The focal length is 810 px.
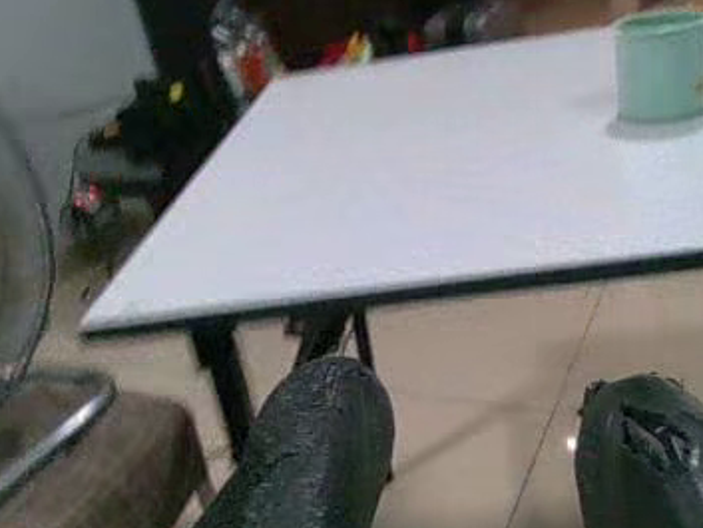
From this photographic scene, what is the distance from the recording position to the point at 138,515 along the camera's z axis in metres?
0.919

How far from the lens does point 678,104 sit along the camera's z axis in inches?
25.80

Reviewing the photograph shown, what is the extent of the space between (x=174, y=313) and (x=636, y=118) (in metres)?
0.406

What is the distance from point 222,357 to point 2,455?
1.594ft

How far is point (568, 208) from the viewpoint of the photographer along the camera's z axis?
56.3cm

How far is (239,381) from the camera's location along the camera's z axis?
1.990ft

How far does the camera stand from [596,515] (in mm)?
88

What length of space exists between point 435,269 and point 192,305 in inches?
6.69

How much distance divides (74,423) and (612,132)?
675mm

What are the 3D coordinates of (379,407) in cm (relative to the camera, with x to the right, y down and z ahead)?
(0.3, 1.6, 8.9)

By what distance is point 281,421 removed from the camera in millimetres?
79

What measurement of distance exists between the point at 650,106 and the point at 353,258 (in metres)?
0.285

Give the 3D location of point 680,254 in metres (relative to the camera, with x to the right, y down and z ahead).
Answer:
(0.196, -0.006, 0.473)

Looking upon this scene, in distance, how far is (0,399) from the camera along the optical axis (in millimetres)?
1018

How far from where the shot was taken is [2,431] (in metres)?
0.975

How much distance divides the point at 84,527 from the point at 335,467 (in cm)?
88.1

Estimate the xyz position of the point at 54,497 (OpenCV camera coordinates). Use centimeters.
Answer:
(-31.5, 24.9, 87.0)

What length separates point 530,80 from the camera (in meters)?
0.855
